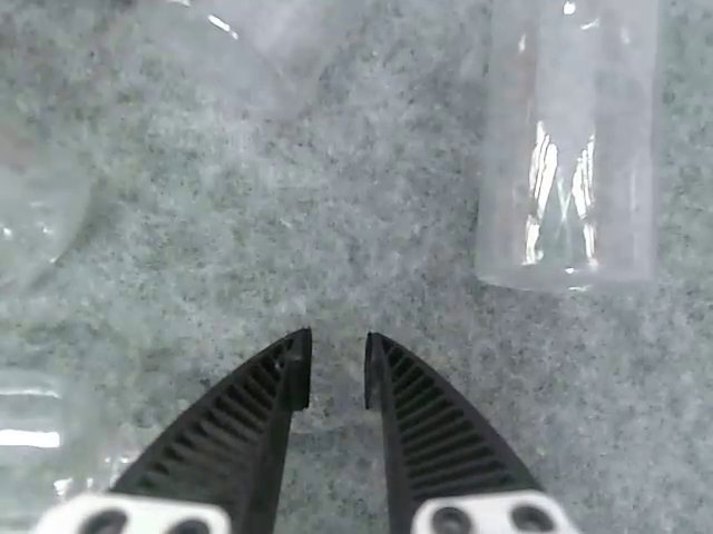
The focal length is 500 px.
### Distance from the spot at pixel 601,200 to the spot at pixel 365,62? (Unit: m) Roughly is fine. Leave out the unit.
0.08

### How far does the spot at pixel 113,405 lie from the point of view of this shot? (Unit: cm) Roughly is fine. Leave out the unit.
13

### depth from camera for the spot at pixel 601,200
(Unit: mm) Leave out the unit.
152

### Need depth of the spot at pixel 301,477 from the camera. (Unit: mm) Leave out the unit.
133

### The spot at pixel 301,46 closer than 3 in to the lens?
no

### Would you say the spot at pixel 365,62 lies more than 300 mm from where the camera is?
no

